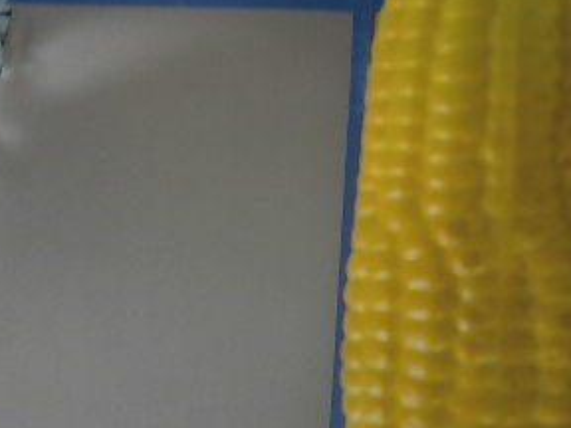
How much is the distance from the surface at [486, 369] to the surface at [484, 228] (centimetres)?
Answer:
1.8
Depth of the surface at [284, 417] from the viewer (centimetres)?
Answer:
44.7
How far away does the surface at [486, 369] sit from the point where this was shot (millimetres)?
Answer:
117
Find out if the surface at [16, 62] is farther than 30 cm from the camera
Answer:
Yes
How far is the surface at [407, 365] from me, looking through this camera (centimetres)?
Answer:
11.9
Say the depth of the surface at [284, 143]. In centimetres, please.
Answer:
43.9
